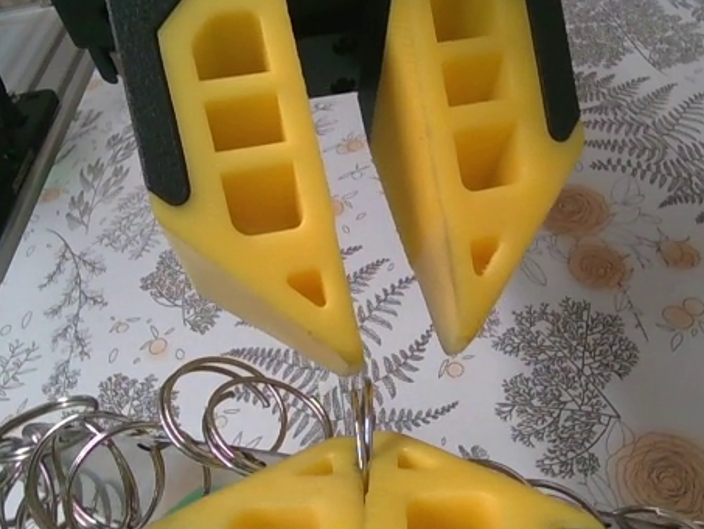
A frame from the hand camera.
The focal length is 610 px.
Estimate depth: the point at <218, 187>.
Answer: Depth: 8.9 cm.
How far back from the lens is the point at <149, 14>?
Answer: 9.0 cm.
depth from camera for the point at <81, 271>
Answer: The point at <81, 271> sits about 34.5 cm away.
